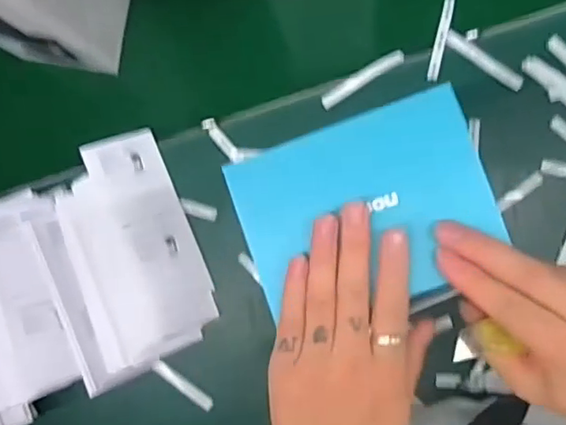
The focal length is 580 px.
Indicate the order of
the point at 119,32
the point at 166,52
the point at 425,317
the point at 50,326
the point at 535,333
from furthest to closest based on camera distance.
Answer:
the point at 166,52
the point at 119,32
the point at 50,326
the point at 425,317
the point at 535,333

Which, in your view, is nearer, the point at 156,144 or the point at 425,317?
the point at 425,317

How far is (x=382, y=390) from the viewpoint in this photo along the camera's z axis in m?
0.331

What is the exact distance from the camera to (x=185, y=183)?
0.609 metres

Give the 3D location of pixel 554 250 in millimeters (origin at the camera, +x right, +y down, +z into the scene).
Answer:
(259, 36, 551)

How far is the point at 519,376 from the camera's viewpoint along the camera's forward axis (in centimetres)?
34.1

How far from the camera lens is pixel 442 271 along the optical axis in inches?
13.17

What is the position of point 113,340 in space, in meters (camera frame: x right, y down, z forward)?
(-0.166, 0.125, 0.565)

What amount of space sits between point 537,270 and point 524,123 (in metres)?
0.288

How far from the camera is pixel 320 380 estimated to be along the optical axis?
1.102 feet

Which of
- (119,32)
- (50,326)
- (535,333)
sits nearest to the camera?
(535,333)

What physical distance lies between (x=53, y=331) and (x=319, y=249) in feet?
1.101

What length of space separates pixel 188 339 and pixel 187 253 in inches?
3.42

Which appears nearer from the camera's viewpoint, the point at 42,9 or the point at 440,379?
the point at 42,9

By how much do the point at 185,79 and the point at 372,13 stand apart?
0.267 meters

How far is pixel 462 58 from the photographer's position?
570mm

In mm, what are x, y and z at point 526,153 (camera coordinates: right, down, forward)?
(238, -57, 564)

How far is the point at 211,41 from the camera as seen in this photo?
76.4 cm

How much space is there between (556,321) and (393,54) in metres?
0.352

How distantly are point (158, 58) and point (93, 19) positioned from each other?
8.37 inches

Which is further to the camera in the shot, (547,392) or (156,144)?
(156,144)

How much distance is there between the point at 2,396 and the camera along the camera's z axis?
1.852 feet

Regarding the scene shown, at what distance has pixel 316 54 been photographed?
79.4cm
